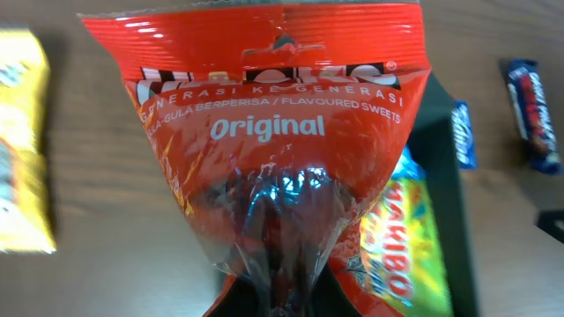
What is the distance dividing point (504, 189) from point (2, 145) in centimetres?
48.8

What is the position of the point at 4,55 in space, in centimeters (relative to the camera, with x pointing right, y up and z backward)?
(-20.3, 7.5, -20.6)

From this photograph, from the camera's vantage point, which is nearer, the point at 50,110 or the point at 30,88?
the point at 30,88

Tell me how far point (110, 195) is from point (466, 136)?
35.9cm

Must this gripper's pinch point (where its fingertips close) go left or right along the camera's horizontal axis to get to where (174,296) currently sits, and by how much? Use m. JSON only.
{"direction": "left", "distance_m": 0.093}

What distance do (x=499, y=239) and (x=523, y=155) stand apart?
11.2 cm

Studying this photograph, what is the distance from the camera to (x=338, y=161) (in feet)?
0.281

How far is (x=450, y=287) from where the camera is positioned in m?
0.244

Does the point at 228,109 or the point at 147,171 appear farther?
the point at 147,171

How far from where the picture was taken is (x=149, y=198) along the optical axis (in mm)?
250

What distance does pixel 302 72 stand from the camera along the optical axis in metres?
0.102

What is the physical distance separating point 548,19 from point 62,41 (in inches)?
23.64

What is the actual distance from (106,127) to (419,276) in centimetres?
30.9

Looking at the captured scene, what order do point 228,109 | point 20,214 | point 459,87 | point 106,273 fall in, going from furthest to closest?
point 459,87
point 106,273
point 20,214
point 228,109

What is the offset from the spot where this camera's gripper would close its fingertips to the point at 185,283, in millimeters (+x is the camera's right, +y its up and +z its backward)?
(-85, -74, -151)

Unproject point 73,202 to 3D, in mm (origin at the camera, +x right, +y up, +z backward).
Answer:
(-176, -37, -236)

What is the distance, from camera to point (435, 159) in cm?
25.8

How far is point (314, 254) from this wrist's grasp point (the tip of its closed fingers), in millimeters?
28

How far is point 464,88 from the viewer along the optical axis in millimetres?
349

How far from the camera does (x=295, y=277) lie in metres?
0.067

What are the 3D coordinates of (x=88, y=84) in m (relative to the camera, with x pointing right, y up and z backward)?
(-0.175, 0.067, -0.253)

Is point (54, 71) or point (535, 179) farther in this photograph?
point (535, 179)

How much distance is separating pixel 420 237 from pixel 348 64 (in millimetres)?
215

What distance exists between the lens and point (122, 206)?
9.59 inches

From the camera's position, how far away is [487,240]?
32.2cm

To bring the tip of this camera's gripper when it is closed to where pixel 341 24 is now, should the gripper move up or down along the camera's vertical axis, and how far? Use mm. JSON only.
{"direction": "up", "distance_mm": 80}

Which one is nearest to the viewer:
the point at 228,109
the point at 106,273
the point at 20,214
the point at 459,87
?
the point at 228,109
